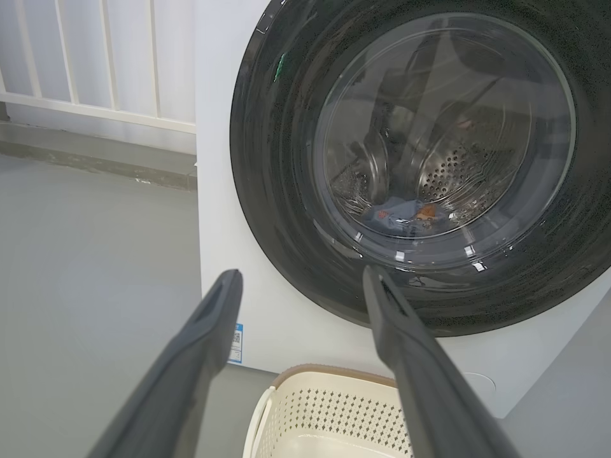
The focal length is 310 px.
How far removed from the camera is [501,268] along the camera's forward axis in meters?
0.377

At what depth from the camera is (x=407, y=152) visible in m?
0.392

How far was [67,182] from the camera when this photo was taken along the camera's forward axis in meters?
1.184

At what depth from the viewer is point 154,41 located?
3.050 feet

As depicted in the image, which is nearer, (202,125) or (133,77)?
(202,125)

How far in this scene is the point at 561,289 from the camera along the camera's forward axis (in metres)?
0.352

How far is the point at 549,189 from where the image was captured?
0.349 m

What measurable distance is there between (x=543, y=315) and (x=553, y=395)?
1.124 ft

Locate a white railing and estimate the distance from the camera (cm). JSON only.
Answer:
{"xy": [65, 63], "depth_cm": 101.6}

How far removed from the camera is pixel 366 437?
0.502 metres

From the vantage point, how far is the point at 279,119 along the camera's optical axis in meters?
0.341

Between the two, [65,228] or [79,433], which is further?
[65,228]

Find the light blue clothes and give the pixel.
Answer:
[408, 217]

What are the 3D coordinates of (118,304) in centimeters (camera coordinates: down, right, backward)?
(17.1, -42.4, -70.5)

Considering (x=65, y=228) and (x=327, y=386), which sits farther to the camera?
(x=65, y=228)

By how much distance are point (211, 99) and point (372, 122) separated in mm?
194

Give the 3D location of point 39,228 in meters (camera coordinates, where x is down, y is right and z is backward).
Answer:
(-0.001, -0.789, -0.904)

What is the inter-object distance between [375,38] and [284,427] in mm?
548

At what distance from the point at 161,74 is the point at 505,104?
3.361 feet
